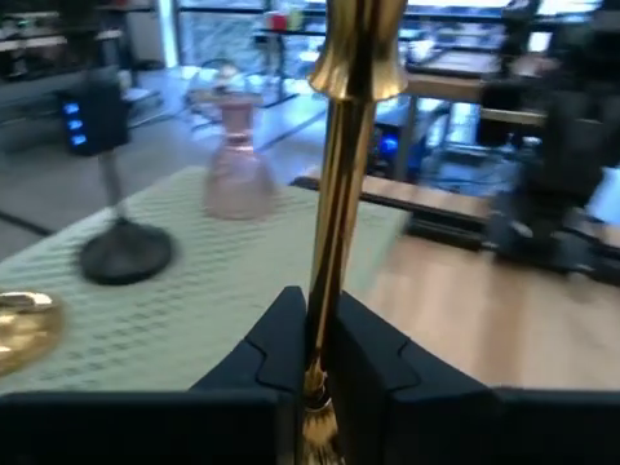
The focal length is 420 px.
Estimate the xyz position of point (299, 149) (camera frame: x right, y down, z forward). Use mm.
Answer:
(-98, -693, 3506)

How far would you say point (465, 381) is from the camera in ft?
0.21

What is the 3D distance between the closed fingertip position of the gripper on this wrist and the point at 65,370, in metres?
0.17

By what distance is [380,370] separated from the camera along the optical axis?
0.214ft

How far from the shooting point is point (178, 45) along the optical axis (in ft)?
15.74

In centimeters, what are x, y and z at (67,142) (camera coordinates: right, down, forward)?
(-186.9, -69.4, 308.1)

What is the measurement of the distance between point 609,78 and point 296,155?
3.01 m

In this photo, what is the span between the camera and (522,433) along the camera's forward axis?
3.7cm

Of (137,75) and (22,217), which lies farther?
(137,75)

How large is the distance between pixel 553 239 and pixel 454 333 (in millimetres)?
226

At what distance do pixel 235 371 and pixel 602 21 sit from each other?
47.4 cm

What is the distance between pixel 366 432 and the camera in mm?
69

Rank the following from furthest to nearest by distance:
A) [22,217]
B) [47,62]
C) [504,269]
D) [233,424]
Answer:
[47,62]
[22,217]
[504,269]
[233,424]

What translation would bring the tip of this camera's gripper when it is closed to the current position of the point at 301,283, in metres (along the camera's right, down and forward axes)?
(-0.007, 0.014, 0.173)

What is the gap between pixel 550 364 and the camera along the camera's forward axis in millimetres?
436

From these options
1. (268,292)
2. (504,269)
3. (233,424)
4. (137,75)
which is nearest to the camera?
(233,424)

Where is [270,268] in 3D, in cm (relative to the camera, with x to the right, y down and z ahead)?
(-2.9, 2.5, 29.8)

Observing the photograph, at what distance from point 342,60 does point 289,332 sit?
0.156 feet

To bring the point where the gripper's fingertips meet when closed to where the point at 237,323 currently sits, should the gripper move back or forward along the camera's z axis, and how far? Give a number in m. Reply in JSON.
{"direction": "forward", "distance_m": 0.139}

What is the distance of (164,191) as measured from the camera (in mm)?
388

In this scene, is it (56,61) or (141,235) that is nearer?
(141,235)

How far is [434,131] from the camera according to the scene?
2.78 metres

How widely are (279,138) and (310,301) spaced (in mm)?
3749

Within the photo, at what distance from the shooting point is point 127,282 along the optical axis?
27.1cm

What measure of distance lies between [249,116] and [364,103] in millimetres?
280

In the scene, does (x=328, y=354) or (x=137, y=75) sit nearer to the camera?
(x=328, y=354)

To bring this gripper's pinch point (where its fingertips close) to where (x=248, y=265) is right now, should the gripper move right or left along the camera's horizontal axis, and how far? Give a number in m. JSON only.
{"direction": "left", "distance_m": 0.046}
